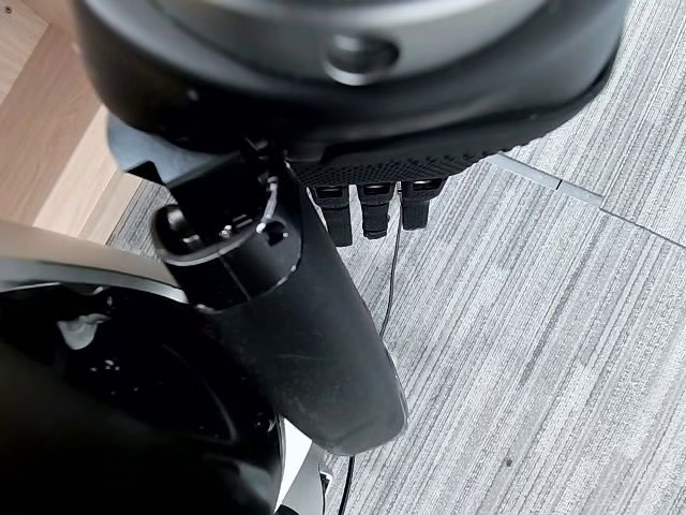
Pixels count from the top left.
Which is farther out, the spot at pixel (25, 20) or the spot at pixel (101, 317)? the spot at pixel (25, 20)
Along the viewing direction, how far away is the spot at pixel (394, 302) (millimetres)? 542 mm
Which is closer to where the photo was taken from, the spot at pixel (301, 173) or the spot at pixel (388, 303)? the spot at pixel (301, 173)
what is distance of the spot at pixel (680, 368) to the camera
[millimetres] 479 mm
1000 mm: is the spot at pixel (411, 438) farther than that from the camera? nope
